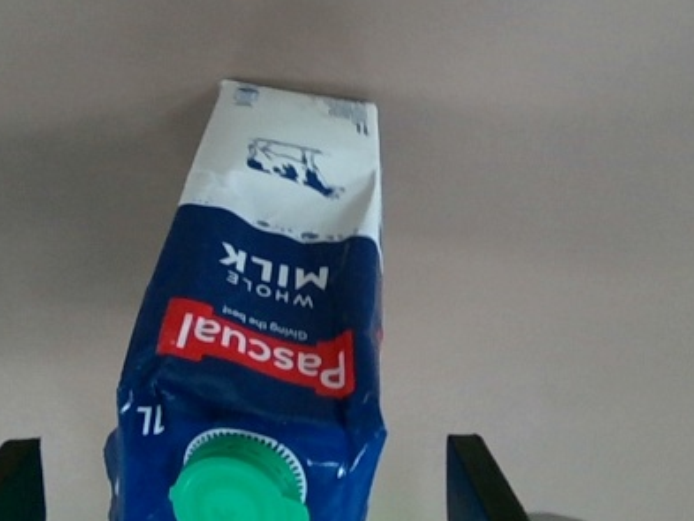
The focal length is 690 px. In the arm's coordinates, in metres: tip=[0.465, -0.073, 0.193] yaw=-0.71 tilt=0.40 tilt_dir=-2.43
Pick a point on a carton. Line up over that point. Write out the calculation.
Carton: at (260, 338)
Spot straight below the gripper: (246, 440)
Gap right in the image ≈ 0.001 m
Gap up in the image ≈ 0.003 m
Image right, in the arm's axes = (cos(yaw), sin(yaw)) = (cos(-0.71), sin(-0.71)) = (0.758, -0.652)
Image up, in the arm's axes = (-sin(yaw), cos(yaw)) = (0.652, 0.758)
Move = gap right * image right + gap up * image up = 0.001 * (0.758, -0.652) + 0.003 * (0.652, 0.758) = (0.003, 0.002) m
New position = tip + move = (0.465, -0.073) + (0.003, 0.002) = (0.468, -0.071) m
Distance to move = sqrt(0.003^2 + 0.002^2) = 0.004 m
Lined up before the move (within 0.02 m)? 0.004 < 0.02, so yes
